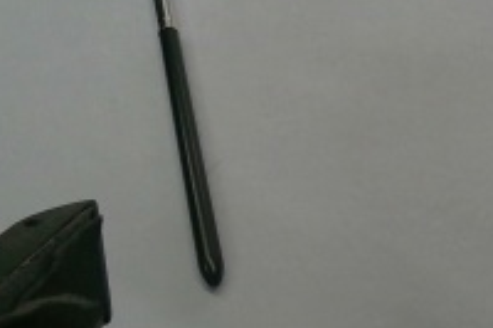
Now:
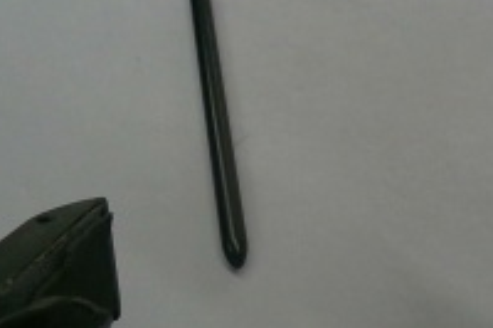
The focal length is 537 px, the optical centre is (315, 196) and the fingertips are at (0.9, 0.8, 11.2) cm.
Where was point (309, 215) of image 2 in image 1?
[283, 233]
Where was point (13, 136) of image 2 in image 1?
out of view
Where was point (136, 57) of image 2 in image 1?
[111, 97]
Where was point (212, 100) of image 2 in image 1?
[184, 131]
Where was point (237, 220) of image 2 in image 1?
[212, 241]
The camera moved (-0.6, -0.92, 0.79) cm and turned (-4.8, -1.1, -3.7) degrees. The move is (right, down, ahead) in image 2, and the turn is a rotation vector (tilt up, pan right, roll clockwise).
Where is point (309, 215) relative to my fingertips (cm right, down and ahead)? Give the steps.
Match in image 1: (283, 233)
Lens distortion: small
With the camera's turn undone = (283, 233) rotated by (4.8, 1.1, 3.7) degrees = (293, 186)
Parallax in y = 186 - 215 = -29 px
Pixels from centre = 186 - 196 = -10 px
Depth = (focal length · move down - pixels from centre · move ahead) / parallax = (537 · (-0.92) - (-10) · 0.79) / (-29) = (-494.04 - (-7.9)) / (-29) = -486.14 / (-29) = 16.8 cm
Right of the camera = (x - centre x) · depth / focal length = (309 - 315) · 16.8 / 537 = -0.2 cm
Down from the camera = (y - centre y) · depth / focal length = (215 - 196) · 16.8 / 537 = 0.6 cm
From the fingertips = (right, down, depth) - fingertips = (-0.2, 0.6, 16.8) - (0.9, 0.8, 11.2) = (-1.1, -0.2, 5.6) cm
Between the fingers? no
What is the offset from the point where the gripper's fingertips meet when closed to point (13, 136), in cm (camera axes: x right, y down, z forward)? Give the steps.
Match in image 1: out of view, so can't triangulate
Estimated depth ≈ 17.9 cm
Right of the camera = (x - centre x) · depth / focal length = (13 - 315) · 17.9 / 537 = -10.1 cm
Down from the camera = (y - centre y) · depth / focal length = (136 - 196) · 17.9 / 537 = -2.0 cm
From the fingertips = (right, down, depth) - fingertips = (-10.1, -2.0, 17.9) - (0.9, 0.8, 11.2) = (-11.0, -2.8, 6.7) cm
Between the fingers? no
